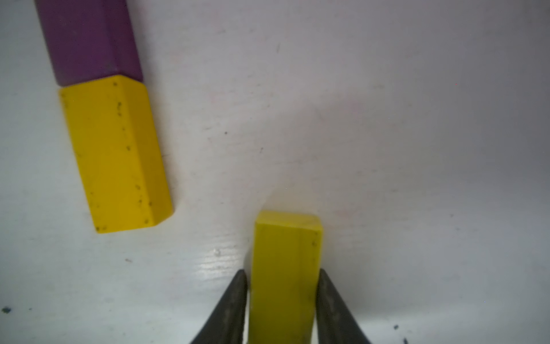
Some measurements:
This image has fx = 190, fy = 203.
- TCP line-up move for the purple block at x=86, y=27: Left 6.6 cm, up 9.9 cm
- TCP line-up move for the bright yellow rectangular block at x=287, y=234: Right 0.4 cm, up 3.4 cm
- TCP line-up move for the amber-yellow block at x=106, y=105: Left 6.2 cm, up 7.6 cm
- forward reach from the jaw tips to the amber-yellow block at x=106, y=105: 0.8 cm
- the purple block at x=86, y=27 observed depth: 6.6 cm
